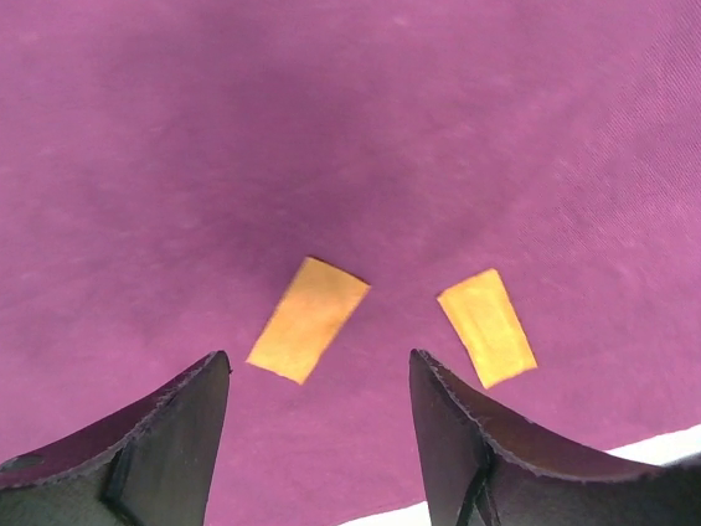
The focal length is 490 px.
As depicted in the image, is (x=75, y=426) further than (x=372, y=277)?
Yes

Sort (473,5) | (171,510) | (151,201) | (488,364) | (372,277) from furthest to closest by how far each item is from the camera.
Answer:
1. (488,364)
2. (372,277)
3. (151,201)
4. (473,5)
5. (171,510)

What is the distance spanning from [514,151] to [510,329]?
0.076 metres

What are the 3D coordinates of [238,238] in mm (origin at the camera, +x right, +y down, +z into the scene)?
(-38, -8, 165)

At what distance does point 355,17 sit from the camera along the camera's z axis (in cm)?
13.2

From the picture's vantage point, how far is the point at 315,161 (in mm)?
153

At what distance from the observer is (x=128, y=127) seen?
0.142m

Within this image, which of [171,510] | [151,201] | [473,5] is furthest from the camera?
[151,201]

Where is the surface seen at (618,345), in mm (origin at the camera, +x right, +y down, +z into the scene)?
(115, 36, 206)

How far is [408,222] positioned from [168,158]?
80 mm

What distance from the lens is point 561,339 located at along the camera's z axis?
202 mm

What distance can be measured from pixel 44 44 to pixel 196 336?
0.107 m

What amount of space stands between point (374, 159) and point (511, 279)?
73 mm

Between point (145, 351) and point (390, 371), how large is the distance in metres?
0.100

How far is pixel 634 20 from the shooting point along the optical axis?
13.7 cm

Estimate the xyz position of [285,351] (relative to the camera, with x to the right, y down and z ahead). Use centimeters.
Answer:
(-2.6, 3.6, 19.4)

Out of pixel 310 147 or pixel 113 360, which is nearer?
pixel 310 147

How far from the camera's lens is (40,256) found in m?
0.163

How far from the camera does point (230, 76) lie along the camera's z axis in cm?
13.7

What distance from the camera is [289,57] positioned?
0.136m

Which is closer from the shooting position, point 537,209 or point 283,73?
point 283,73

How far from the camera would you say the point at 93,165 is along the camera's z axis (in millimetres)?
148

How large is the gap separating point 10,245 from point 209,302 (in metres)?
0.067
